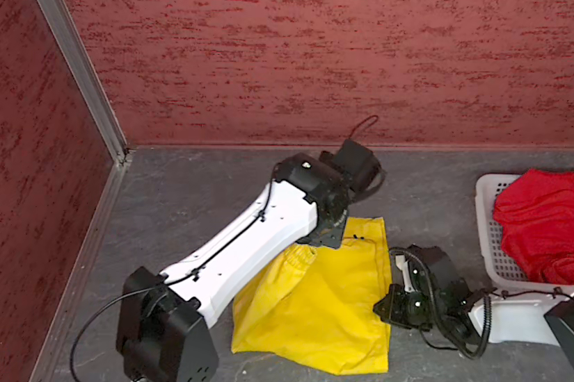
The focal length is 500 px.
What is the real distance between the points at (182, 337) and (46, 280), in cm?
66.1
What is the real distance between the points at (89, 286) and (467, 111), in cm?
90.7
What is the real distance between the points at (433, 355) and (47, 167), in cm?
81.8
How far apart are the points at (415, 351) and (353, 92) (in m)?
0.570
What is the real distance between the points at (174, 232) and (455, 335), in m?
0.641
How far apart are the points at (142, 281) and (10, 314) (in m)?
0.541
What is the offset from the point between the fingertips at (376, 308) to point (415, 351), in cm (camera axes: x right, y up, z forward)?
6.9, -6.8, -4.7
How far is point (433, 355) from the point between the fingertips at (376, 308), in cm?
13.5
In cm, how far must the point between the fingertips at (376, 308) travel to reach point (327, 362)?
14.2
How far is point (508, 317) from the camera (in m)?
0.650
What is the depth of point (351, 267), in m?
1.009
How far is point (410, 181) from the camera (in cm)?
117.8
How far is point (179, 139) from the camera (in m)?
1.257
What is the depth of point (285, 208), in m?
0.563
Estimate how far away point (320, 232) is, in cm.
69.2
